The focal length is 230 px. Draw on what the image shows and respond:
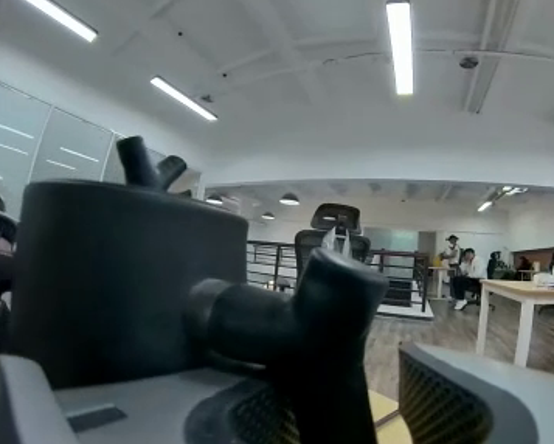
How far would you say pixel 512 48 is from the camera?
1598 mm

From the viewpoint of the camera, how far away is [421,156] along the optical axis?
3416mm

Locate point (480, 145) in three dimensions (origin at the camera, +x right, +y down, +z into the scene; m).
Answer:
(3.306, -1.393, 2.864)

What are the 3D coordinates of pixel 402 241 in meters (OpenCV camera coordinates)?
(2.988, 0.467, 5.060)

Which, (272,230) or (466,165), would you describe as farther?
(272,230)

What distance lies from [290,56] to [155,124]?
3201 millimetres

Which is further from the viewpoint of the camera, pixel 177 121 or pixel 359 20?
pixel 177 121

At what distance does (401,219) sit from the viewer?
511.8 centimetres

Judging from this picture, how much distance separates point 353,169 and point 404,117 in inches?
55.53

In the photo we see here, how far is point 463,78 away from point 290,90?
122.98 inches

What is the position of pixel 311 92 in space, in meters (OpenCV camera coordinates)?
(0.533, -2.476, 4.188)

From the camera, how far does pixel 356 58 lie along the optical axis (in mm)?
2364

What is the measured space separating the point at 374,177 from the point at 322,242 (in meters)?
2.805

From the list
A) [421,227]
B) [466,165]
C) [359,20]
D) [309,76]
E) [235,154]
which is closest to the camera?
[359,20]

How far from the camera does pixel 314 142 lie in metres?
4.603

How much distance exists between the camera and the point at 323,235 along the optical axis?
5.146 feet

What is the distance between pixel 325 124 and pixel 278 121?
1160mm

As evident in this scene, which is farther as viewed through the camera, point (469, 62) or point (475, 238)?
point (475, 238)

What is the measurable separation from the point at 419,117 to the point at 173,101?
17.058ft

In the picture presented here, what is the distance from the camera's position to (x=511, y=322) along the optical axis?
2.224m

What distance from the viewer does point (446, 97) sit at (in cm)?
302.1

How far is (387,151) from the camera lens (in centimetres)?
376.5

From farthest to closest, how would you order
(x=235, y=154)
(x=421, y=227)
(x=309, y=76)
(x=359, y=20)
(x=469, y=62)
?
1. (x=235, y=154)
2. (x=421, y=227)
3. (x=309, y=76)
4. (x=359, y=20)
5. (x=469, y=62)
